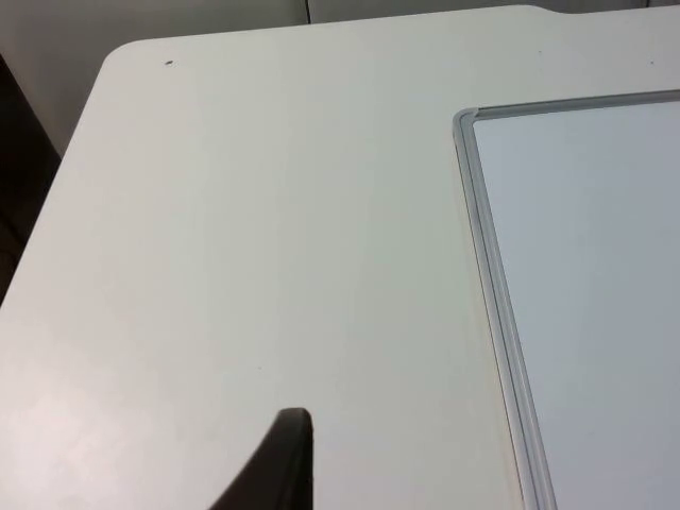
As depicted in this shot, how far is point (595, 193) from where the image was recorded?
52.3 cm

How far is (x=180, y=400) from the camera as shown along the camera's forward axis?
1.446ft

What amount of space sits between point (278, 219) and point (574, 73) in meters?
0.328

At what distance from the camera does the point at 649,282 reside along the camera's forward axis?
0.462 metres

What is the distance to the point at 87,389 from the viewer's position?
453 mm

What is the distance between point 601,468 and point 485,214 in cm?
21.5

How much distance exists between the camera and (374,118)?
624 mm

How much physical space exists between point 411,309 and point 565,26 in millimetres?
408

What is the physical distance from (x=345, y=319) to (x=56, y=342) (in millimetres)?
213

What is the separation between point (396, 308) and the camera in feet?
1.554

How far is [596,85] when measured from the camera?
2.041 feet

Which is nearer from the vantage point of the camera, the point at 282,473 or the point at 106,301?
the point at 282,473

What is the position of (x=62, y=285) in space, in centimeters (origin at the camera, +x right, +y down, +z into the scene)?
(-22.3, 1.5, 52.0)

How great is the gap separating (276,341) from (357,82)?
32.0 cm

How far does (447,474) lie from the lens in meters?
0.391

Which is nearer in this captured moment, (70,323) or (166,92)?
(70,323)

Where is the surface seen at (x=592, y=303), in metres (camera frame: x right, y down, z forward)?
(0.173, 0.025, 0.456)

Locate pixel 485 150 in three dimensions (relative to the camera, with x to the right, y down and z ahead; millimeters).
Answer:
(123, -102, 571)

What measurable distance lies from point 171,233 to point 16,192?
1.552 meters

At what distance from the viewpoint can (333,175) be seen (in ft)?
1.889

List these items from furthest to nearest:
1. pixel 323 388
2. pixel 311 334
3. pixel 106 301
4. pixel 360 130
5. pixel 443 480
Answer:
pixel 360 130 → pixel 106 301 → pixel 311 334 → pixel 323 388 → pixel 443 480

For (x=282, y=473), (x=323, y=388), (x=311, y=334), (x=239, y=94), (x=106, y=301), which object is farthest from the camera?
(x=239, y=94)
